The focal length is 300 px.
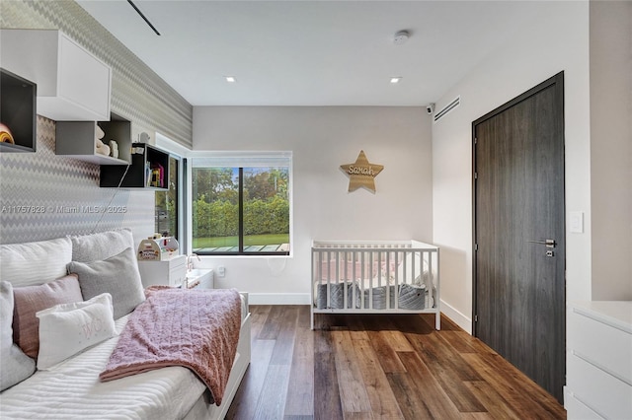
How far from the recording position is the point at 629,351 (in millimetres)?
1252

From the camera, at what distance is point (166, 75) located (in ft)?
9.68

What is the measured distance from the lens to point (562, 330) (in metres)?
1.82

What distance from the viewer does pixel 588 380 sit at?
1.44m

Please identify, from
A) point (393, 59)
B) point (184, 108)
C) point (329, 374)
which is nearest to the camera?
point (329, 374)

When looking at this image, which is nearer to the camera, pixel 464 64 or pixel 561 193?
pixel 561 193

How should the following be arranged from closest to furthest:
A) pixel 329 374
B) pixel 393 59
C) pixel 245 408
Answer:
pixel 245 408, pixel 329 374, pixel 393 59

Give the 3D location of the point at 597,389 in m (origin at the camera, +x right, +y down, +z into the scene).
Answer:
(1.31, 0.83, 1.39)

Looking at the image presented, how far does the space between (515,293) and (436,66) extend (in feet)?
6.74

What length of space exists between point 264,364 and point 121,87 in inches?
96.8

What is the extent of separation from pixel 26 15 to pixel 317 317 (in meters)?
3.30

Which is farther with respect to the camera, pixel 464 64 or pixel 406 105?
pixel 406 105

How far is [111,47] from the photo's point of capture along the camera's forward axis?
7.42ft

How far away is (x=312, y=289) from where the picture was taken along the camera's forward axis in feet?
9.91

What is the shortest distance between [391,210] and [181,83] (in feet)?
9.25

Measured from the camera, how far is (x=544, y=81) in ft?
6.40

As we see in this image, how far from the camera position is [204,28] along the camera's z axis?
2.18 meters

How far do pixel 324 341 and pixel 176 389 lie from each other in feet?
5.81

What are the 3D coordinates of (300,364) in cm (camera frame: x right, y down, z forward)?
(-12, 120, 233)

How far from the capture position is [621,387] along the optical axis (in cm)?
129

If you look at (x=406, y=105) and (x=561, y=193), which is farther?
(x=406, y=105)

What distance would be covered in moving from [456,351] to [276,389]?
155 centimetres

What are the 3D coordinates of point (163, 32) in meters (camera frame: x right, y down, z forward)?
(-1.13, -1.32, 2.23)
